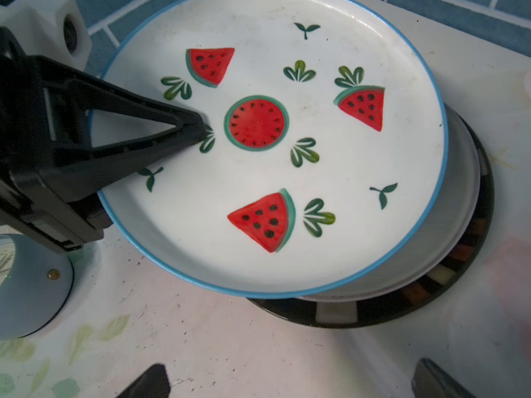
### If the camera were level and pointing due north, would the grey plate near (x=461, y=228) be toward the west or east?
east

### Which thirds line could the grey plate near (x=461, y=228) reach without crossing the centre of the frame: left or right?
right

